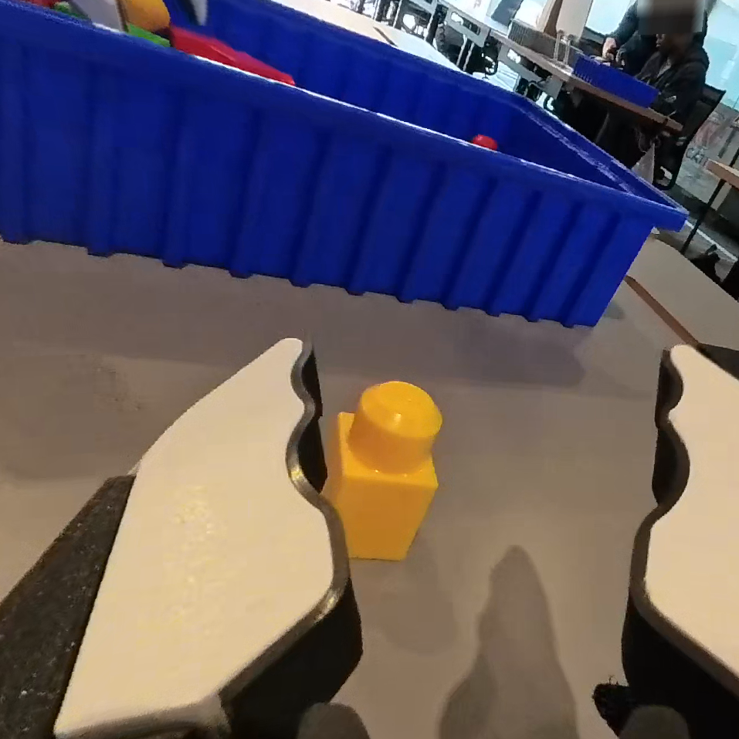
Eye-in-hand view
From the surface at (283,446) to the surface at (510,672) it is 0.139 metres.
In this photo, of the surface at (523,347) and the surface at (24,389), the more distant one is the surface at (523,347).
The actual distance between the surface at (24,389) and the surface at (377,212) is close to 0.183 metres.
The depth gap between the surface at (283,446) and the farther surface at (377,212) is 0.247 metres.
How much farther the surface at (605,406) is than the surface at (510,672) from the camera: 0.161 metres.
The distance between the lens and the surface at (571,550) is 0.243 metres.
